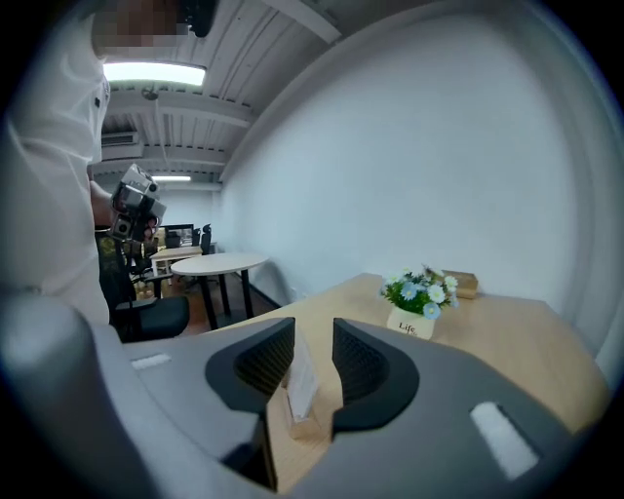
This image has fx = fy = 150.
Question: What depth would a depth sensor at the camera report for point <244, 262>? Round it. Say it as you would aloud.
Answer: One hundred twenty-seven centimetres

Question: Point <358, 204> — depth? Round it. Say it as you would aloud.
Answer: Eighty-eight centimetres

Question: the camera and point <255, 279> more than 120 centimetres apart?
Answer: Yes

